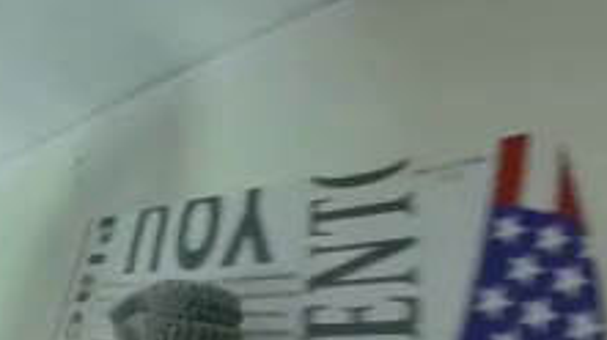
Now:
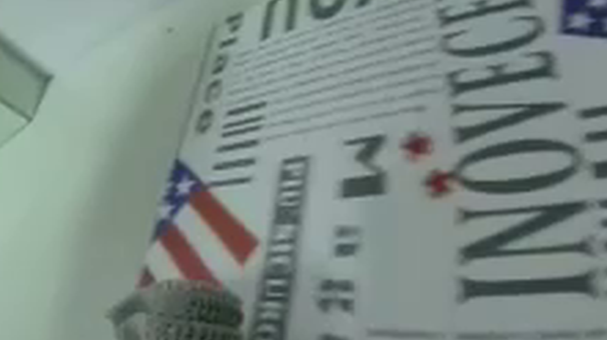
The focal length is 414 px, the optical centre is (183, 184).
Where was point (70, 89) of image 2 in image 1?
out of view
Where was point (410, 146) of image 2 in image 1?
out of view
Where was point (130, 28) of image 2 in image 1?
[51, 140]
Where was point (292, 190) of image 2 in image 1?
out of view
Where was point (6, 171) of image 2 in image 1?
out of view
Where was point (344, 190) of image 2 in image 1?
out of view
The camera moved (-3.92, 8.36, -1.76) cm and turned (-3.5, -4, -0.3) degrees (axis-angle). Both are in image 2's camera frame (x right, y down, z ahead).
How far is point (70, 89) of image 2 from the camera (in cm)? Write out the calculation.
Match in image 1: out of view, so can't triangulate
Depth ≈ 38.5 cm
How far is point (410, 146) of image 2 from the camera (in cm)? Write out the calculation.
Match in image 1: out of view, so can't triangulate
Depth ≈ 10.8 cm
